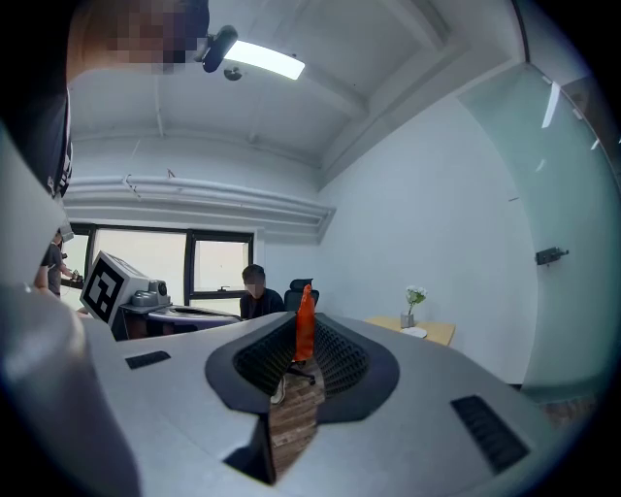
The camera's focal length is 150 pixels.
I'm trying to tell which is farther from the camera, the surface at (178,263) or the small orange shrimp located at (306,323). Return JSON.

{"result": "surface at (178,263)"}

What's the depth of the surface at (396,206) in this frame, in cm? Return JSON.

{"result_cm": 132.8}

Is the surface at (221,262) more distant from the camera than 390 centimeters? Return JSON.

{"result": false}

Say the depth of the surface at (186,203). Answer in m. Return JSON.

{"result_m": 1.513}

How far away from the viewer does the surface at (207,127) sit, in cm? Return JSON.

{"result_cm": 170.5}

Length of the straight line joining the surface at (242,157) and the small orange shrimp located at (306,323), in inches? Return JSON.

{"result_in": 103.8}

